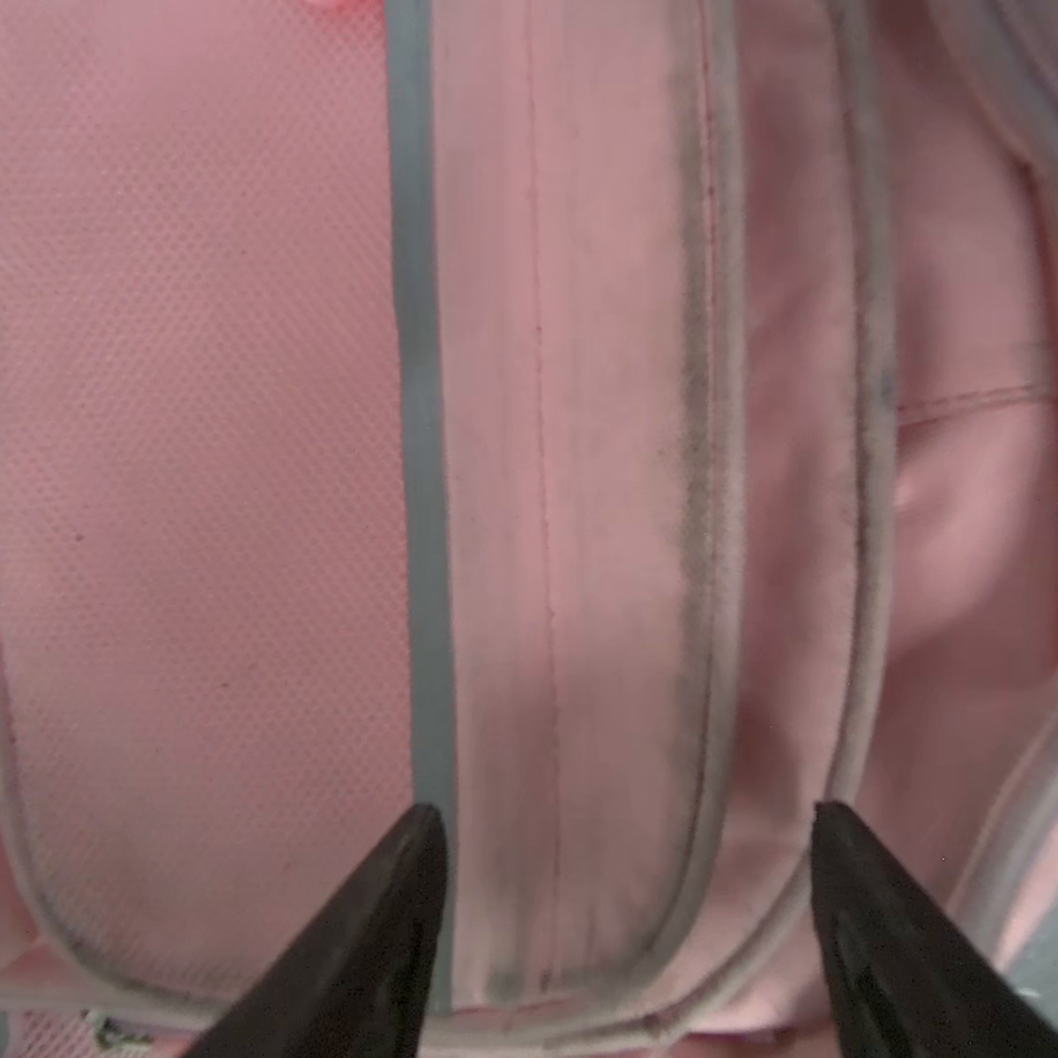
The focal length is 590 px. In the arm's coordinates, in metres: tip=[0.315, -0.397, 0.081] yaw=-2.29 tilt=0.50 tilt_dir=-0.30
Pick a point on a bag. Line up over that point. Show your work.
Bag: at (193, 459)
Spot straight below the gripper: (627, 811)
Offset right in the image ≈ -0.083 m
Offset up in the image ≈ 0.060 m
Image right, in the arm's axes = (cos(yaw), sin(yaw)) = (cos(-2.29), sin(-2.29)) = (-0.659, -0.752)
Image up, in the arm's axes = (-sin(yaw), cos(yaw)) = (0.752, -0.659)
Move = offset right × image right + offset up × image up = -0.083 × (-0.659, -0.752) + 0.060 × (0.752, -0.659) = (0.100, 0.023) m
New position = tip + move = (0.315, -0.397) + (0.100, 0.023) = (0.415, -0.374) m
Length of the move = √(0.100² + 0.023²) = 0.103 m
Lined up to begin with (within 0.02 m)? 0.103 ≥ 0.02, so no
